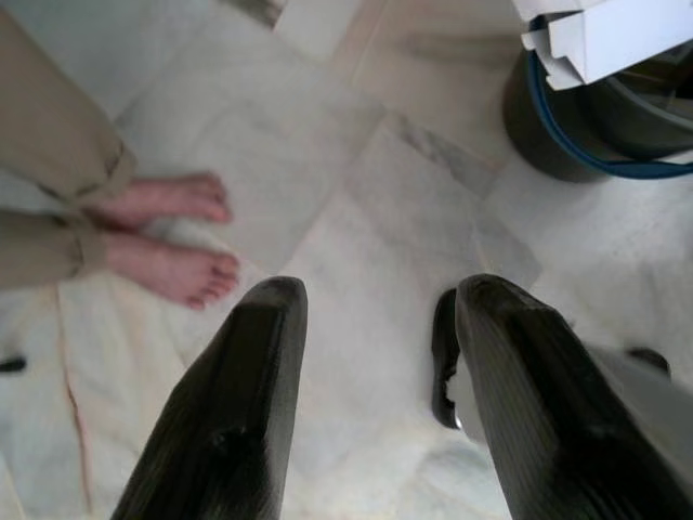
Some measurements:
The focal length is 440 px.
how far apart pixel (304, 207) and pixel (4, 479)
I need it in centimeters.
66.9
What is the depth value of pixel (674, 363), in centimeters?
62.4
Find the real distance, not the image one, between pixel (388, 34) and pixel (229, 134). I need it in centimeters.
31.2
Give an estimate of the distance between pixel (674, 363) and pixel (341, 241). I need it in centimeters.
51.0
